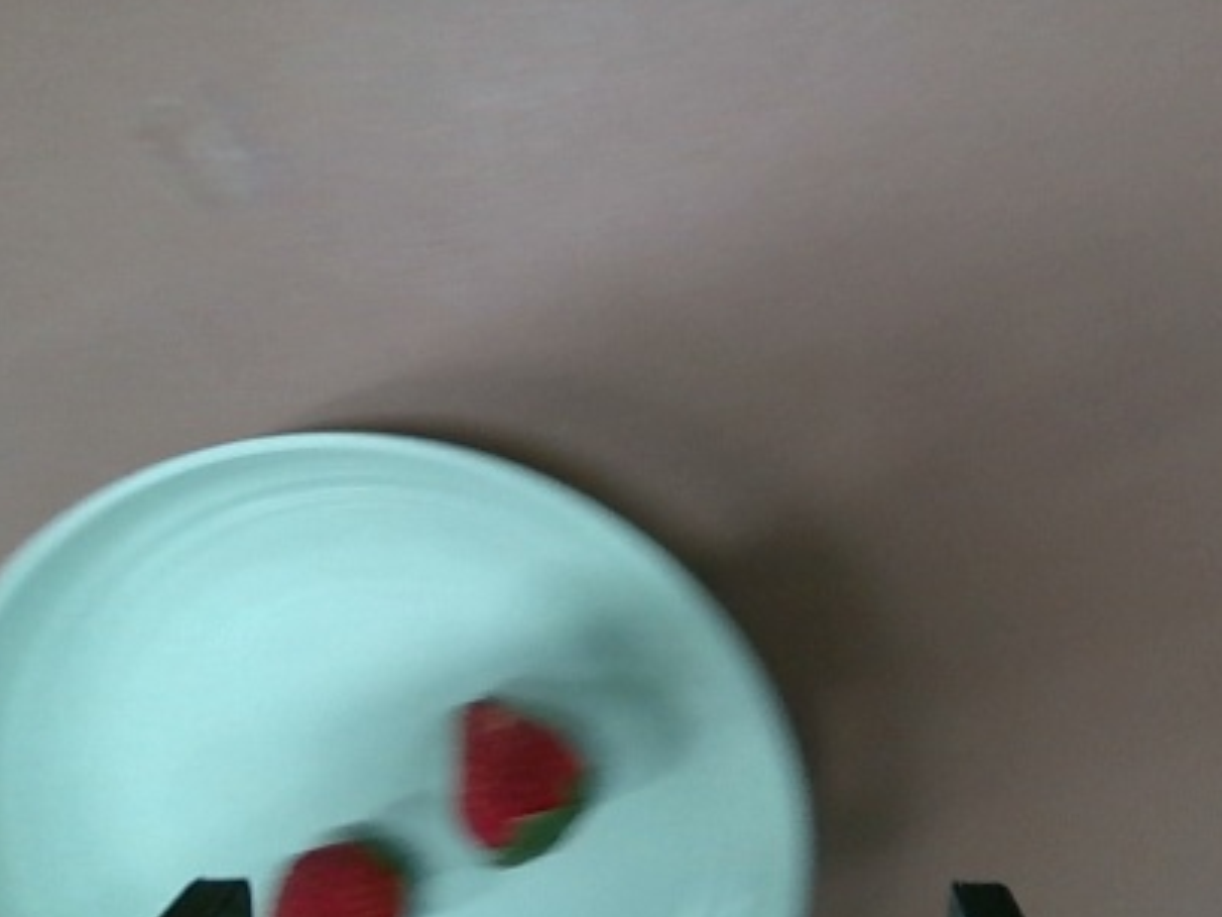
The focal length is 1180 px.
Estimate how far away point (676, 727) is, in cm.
27.4
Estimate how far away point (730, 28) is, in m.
0.248
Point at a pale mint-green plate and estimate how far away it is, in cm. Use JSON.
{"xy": [222, 664], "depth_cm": 27.3}
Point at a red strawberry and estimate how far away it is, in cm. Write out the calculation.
Location: (343, 897)
Opposite edges: (273, 915), (403, 915)
Size in pixels = 403 - 273 = 130 px
Physical size ≈ 2.8 cm
Distance = focal length · physical size / size in pixels = 1180 · 2.8 / 130 = 25.4 cm
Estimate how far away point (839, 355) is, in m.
0.263
